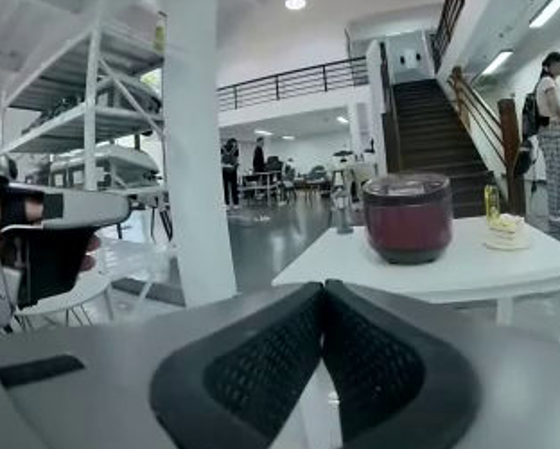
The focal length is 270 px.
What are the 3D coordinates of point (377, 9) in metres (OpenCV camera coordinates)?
(2.466, -5.593, 5.361)

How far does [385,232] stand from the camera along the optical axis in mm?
667

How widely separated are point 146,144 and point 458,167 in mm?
7869

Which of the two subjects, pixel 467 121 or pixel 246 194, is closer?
pixel 467 121

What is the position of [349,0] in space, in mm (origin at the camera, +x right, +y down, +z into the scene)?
(1730, -6053, 5610)

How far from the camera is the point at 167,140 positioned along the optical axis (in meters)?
1.484

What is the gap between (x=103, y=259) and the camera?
1.331 meters

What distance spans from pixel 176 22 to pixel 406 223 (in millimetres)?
1694

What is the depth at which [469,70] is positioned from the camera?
3843 mm

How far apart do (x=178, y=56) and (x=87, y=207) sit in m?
1.574

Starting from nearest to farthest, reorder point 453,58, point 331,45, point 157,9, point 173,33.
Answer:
point 173,33, point 453,58, point 157,9, point 331,45

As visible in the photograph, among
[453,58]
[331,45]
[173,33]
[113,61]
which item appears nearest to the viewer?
[173,33]

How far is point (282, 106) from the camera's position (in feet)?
22.703

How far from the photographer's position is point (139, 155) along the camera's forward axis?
1.494 meters

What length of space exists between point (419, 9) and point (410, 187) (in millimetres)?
7693

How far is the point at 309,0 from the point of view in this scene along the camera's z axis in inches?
238.25

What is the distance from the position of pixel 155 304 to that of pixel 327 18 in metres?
7.746

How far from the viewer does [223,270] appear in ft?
5.699

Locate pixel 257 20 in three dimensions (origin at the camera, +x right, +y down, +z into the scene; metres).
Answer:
(-0.922, -6.109, 6.844)

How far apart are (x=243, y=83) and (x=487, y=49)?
21.524 feet

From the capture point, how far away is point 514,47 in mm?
2871

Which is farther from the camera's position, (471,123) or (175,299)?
(471,123)

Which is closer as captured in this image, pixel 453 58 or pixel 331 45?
pixel 453 58
